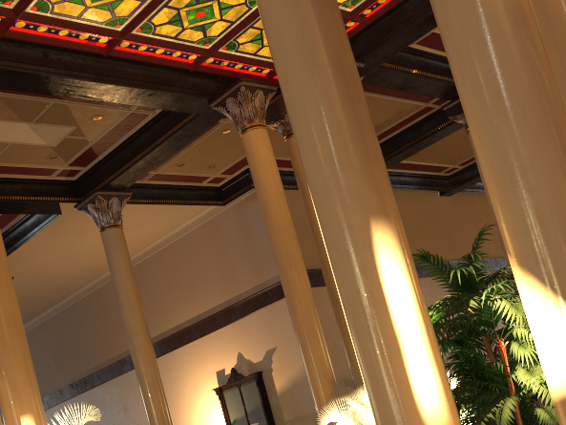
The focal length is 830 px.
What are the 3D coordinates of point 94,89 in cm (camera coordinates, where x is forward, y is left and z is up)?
(1000, 216, 137)

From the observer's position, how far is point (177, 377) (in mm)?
17545

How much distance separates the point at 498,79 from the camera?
305 cm

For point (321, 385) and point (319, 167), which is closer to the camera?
point (319, 167)

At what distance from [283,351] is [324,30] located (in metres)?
12.1

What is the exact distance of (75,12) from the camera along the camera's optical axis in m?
9.01

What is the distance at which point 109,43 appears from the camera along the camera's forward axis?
9713 mm

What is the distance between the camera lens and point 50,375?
2106 centimetres

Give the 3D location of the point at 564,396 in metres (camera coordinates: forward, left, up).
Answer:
(2.81, -1.00, -0.64)

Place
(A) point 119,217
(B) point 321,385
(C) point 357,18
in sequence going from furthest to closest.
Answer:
(A) point 119,217 > (C) point 357,18 > (B) point 321,385

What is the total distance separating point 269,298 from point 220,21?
6.81 meters

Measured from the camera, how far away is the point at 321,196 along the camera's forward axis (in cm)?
362

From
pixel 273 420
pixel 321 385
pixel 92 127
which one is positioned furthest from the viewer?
pixel 273 420

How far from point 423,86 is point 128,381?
9.99 metres

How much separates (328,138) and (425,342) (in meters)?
0.96

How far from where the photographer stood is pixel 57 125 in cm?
1130

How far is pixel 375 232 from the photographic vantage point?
3.49m

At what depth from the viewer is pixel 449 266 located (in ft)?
13.4

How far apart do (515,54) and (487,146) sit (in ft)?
1.08

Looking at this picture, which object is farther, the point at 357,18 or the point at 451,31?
the point at 357,18

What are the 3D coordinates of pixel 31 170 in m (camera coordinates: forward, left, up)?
(12.42, 3.63, 0.57)

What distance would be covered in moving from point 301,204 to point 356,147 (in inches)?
477

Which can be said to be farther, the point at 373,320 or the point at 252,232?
the point at 252,232
